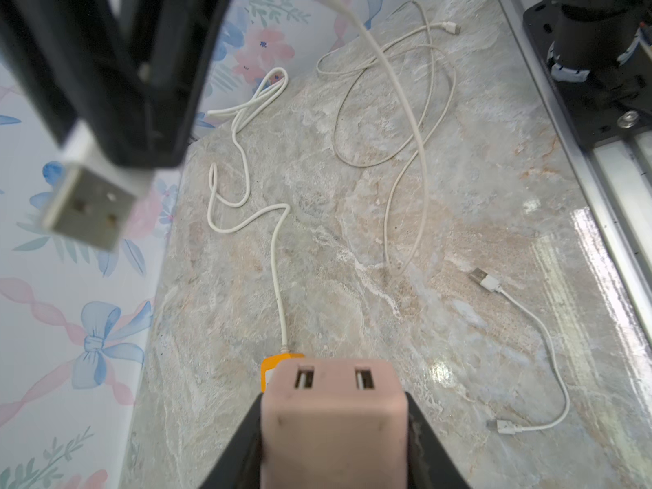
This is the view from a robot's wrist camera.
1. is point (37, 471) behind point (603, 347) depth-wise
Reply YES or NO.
YES
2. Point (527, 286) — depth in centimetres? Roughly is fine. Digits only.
26
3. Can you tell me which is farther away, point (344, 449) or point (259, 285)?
point (259, 285)
